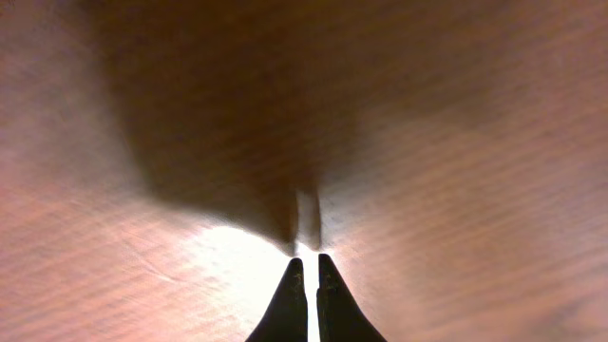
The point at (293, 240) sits 0.099 m from the camera.
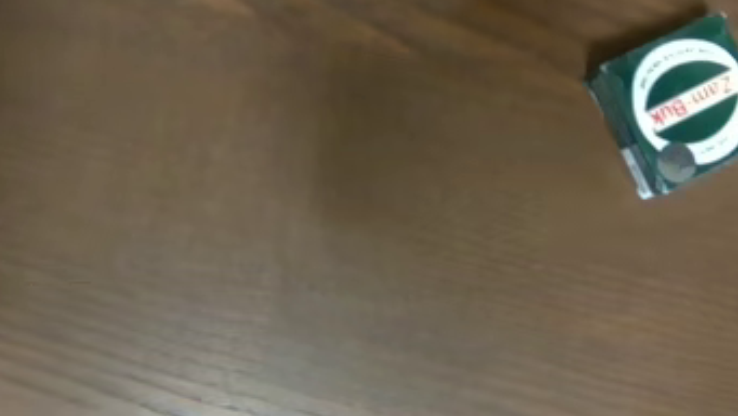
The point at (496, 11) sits 0.324 m from the camera.
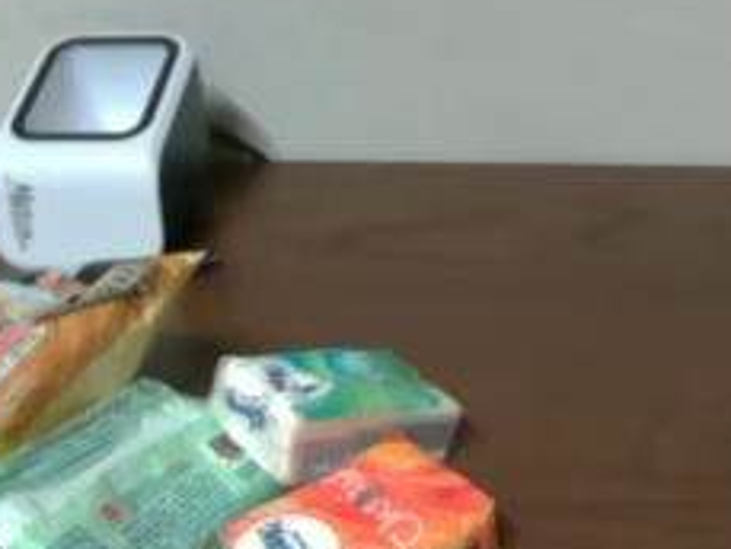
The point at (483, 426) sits 0.389 m from the camera.
